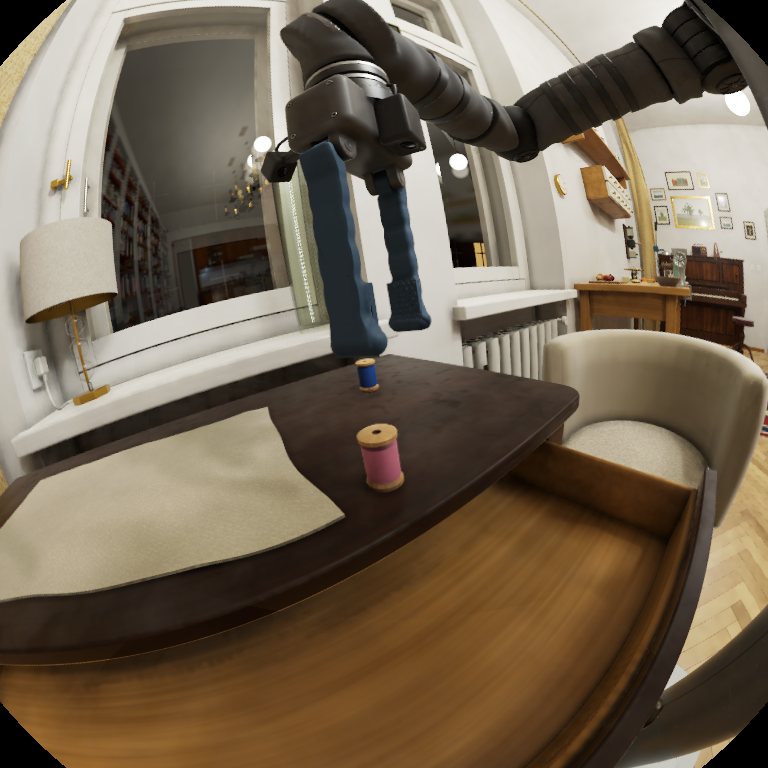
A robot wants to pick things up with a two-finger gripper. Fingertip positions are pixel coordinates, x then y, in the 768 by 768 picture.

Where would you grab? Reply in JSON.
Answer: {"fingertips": [[349, 474], [416, 463]]}

